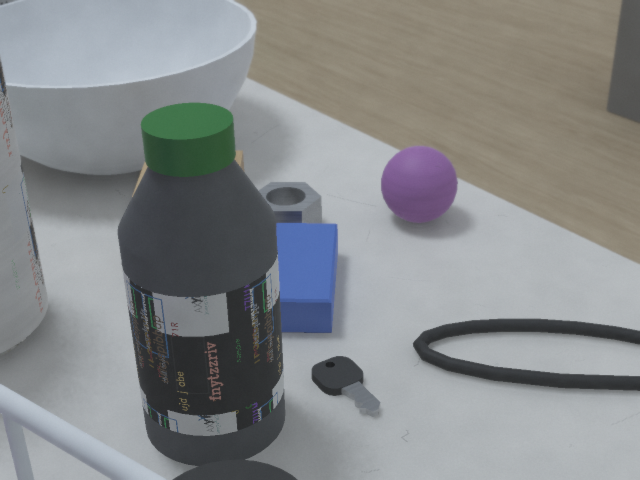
Input: depth from camera for the key located at <345, 382>
(in cm) Leave out the unit.
Output: 38.8
Input: Tell me the distance from the viewpoint to point <100, 58>. (in cm) Leave out the unit.
Output: 64.1
Input: Which is closer to where the photo was taken from, the bottle located at <203, 292> or the block located at <307, 275>?
Output: bottle
Input: Which of the two, the ball located at <419, 184> or point <484, 366>, is further from the camera?
Output: ball located at <419, 184>
Input: What is the distance between the bottle located at <203, 292> and the ball located at <419, 184>, measured point to point in cm? Leave out the unit.
Output: 19.3
Input: What's the depth of point <232, 242> in this frame in cm? Leave out the unit.
Output: 31.3
Input: How far does point <67, 68> lie from the point of view of this shot in cm? Leave out the unit.
Output: 63.3
Input: Tell me which of point <417, 458> and point <118, 299> is more distant from the lens.
Output: point <118, 299>
